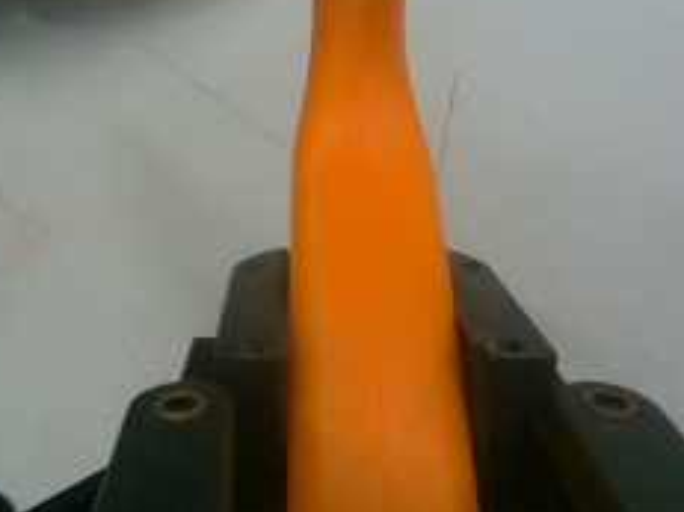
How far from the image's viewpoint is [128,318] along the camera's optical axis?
205 millimetres

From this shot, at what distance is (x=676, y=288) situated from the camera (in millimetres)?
188

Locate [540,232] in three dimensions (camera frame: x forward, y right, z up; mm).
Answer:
(204, 61, 7)

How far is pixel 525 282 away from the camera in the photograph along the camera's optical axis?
19.5 centimetres

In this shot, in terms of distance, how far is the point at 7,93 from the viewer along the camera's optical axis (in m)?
0.283

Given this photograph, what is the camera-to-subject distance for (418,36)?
0.265 m

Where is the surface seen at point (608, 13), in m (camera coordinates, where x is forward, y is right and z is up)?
(0.258, 0.103, 0.094)

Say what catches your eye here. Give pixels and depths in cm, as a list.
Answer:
- orange handle (368, 279): 9.0 cm

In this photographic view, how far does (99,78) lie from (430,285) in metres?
0.240

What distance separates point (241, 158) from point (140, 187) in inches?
1.56

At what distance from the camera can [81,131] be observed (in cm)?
26.1

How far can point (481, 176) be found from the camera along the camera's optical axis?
8.65 inches

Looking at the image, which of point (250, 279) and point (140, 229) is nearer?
point (250, 279)

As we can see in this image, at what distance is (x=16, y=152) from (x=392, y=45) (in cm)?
20.0

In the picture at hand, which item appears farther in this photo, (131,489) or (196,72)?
(196,72)

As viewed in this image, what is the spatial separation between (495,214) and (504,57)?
2.99 inches

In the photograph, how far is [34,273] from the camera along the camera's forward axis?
220 mm

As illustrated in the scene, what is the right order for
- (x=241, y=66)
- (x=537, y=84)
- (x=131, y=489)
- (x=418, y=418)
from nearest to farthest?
(x=131, y=489)
(x=418, y=418)
(x=537, y=84)
(x=241, y=66)
